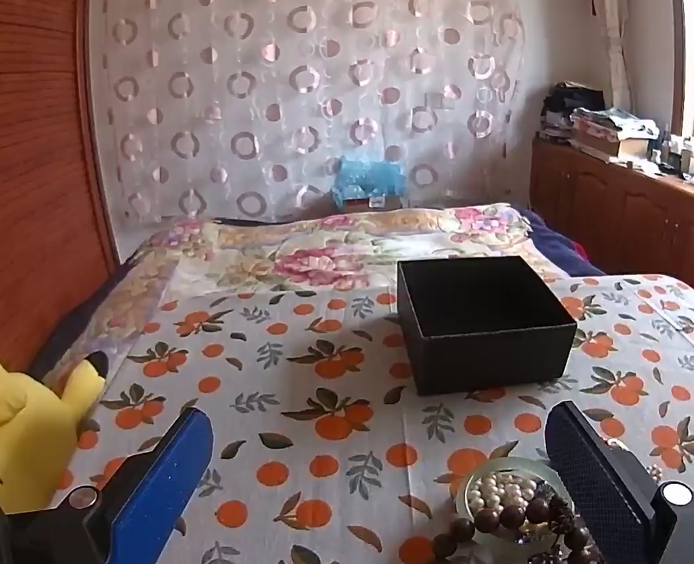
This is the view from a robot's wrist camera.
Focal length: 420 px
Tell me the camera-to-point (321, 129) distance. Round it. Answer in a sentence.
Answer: Measured from the camera, point (321, 129) is 2.0 m away.
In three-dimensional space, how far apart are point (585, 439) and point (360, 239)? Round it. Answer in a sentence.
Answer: The distance of point (585, 439) from point (360, 239) is about 1.3 m.
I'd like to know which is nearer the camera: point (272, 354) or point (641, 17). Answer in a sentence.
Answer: Comparing how far point (272, 354) and point (641, 17) are from the camera, the nearer is point (272, 354).
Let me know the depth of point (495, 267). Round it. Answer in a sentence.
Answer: From the lens, point (495, 267) is about 0.4 m away.
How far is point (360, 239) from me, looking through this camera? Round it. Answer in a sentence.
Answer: Measured from the camera, point (360, 239) is 1.4 m away.
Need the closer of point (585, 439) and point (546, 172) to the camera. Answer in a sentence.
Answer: Looking at point (585, 439) and point (546, 172), what sits nearer the lens is point (585, 439).
